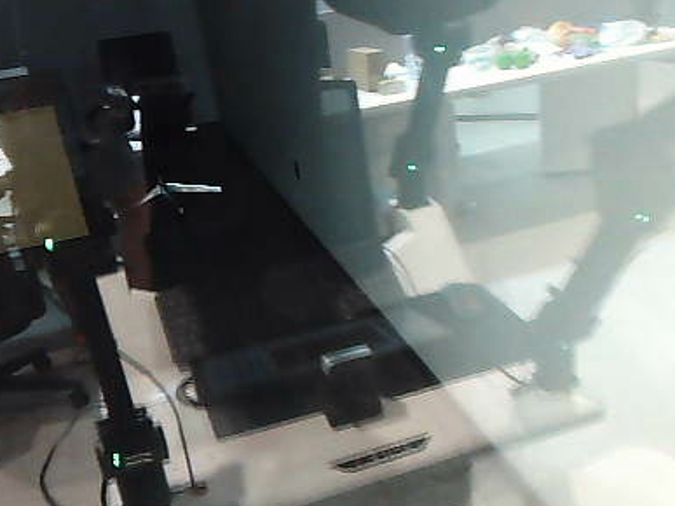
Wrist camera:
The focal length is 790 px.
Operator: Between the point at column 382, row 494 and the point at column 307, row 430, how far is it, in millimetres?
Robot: 175 mm
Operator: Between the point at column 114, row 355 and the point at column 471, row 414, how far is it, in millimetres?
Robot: 508 mm
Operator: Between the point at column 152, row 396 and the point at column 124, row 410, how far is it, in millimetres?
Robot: 323 mm
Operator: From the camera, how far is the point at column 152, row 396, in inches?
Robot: 51.4 in
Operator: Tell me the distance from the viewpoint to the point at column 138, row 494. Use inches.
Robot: 40.7 in
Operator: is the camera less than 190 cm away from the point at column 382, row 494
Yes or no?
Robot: yes
